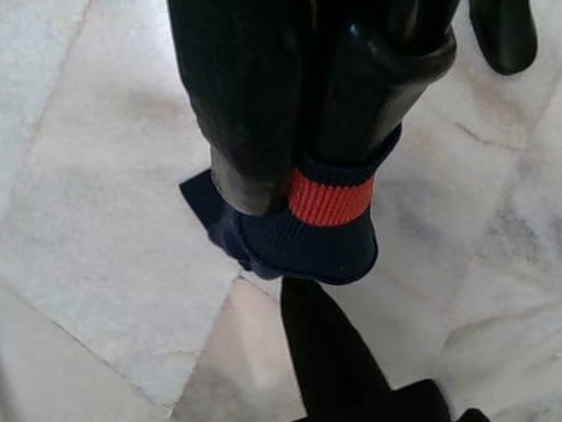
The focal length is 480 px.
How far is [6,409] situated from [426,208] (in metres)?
0.652

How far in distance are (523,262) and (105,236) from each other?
0.569 meters

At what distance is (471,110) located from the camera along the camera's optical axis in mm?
640

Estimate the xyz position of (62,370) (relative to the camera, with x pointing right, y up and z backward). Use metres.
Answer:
(-0.308, -0.224, -0.665)

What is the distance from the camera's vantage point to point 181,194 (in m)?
0.646

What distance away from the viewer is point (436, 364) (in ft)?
2.194

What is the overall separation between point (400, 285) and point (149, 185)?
14.33 inches

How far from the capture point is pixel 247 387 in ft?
2.204

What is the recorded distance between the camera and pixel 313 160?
73 mm

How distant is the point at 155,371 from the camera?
66.7 cm

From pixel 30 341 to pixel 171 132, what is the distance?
35.1 centimetres

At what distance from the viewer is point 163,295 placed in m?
0.658

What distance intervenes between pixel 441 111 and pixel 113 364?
22.15 inches

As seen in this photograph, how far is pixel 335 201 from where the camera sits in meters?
0.079

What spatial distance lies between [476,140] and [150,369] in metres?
0.542

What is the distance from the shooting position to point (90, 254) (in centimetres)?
65.2

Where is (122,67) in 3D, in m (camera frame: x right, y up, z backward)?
(-0.204, 0.185, -0.637)

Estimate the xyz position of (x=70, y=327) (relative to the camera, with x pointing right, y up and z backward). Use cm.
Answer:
(-29.2, -16.1, -66.0)
